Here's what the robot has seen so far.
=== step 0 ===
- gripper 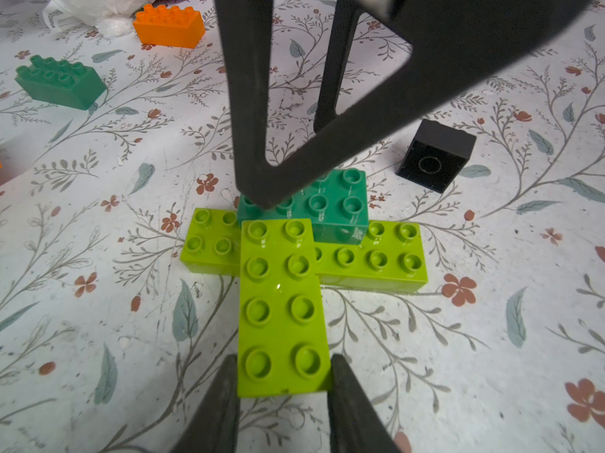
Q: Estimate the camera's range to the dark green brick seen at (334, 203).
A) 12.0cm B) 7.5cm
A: A) 12.0cm
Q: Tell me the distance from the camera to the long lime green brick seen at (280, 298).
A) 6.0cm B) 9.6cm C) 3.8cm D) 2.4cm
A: B) 9.6cm
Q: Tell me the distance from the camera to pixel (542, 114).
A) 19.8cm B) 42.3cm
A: A) 19.8cm
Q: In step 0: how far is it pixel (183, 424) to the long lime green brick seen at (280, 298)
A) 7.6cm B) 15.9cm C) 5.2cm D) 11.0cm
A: A) 7.6cm
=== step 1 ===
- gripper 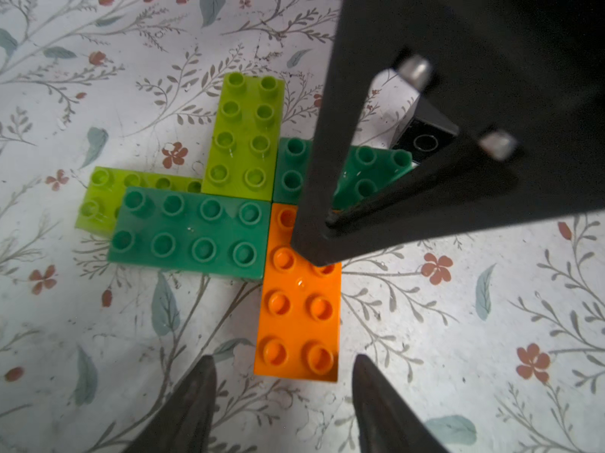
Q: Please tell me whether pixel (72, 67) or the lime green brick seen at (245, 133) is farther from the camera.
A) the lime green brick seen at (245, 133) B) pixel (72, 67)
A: B) pixel (72, 67)
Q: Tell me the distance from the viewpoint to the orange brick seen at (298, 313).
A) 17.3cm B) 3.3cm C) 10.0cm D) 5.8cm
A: C) 10.0cm
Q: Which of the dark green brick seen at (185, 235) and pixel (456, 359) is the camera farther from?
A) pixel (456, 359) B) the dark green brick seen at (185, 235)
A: A) pixel (456, 359)
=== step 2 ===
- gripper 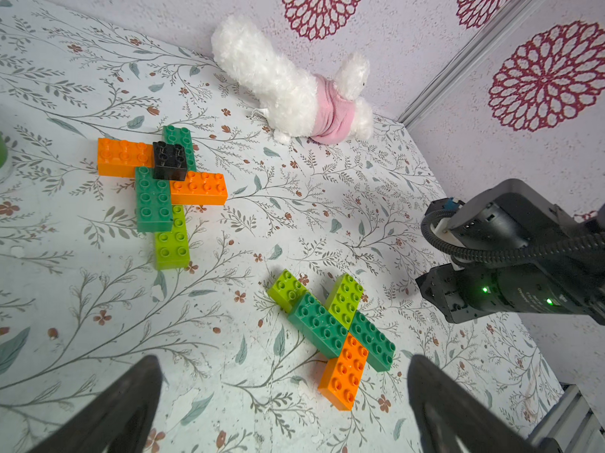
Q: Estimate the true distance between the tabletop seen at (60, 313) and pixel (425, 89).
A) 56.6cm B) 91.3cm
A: B) 91.3cm
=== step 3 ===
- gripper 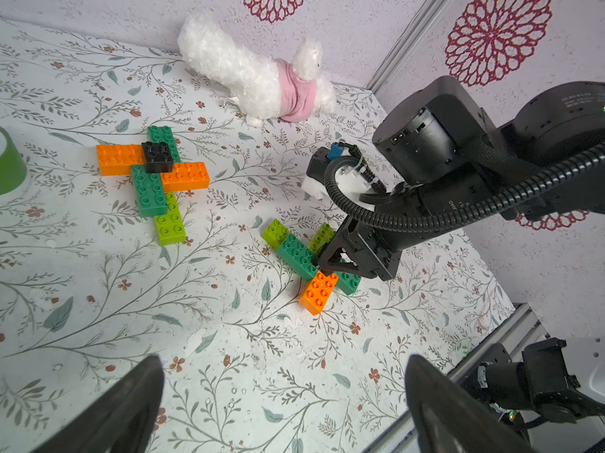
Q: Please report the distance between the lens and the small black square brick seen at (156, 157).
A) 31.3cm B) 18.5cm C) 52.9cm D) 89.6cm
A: A) 31.3cm
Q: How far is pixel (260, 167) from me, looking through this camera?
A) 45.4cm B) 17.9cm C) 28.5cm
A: A) 45.4cm
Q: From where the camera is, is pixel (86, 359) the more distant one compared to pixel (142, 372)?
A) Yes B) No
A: A) Yes
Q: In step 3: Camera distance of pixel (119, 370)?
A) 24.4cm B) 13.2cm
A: A) 24.4cm
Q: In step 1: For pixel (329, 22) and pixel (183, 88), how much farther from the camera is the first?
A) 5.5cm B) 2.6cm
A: B) 2.6cm
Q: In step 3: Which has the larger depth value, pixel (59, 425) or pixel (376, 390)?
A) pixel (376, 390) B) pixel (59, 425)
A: A) pixel (376, 390)
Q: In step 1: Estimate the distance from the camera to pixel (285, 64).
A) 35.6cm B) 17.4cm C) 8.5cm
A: B) 17.4cm
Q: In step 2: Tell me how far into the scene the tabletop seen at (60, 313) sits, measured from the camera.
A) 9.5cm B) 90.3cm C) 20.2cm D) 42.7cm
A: C) 20.2cm
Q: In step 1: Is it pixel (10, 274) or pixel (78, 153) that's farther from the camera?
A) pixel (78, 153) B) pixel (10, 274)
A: A) pixel (78, 153)
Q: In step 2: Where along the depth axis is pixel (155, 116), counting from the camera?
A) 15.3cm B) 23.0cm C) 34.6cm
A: C) 34.6cm
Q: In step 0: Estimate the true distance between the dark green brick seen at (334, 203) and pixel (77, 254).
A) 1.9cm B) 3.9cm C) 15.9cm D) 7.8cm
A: C) 15.9cm
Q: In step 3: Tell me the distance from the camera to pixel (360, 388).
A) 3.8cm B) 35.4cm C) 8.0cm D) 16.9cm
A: B) 35.4cm
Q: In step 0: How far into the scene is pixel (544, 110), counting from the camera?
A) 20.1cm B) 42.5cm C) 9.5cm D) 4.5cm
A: A) 20.1cm
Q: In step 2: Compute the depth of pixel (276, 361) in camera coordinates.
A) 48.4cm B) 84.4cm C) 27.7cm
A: C) 27.7cm
